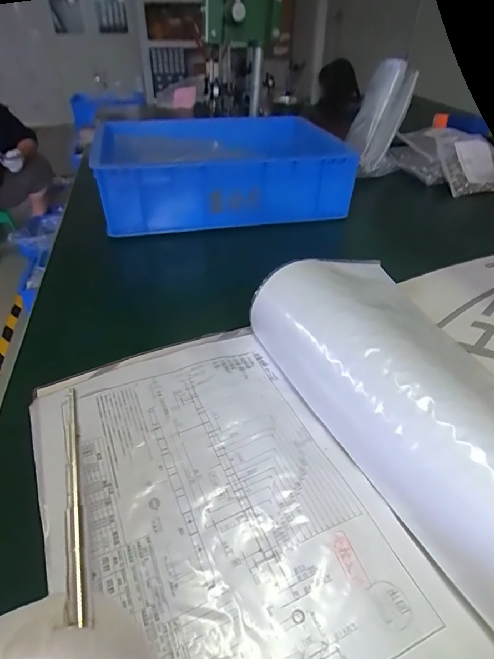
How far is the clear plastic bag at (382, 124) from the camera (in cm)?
83.1
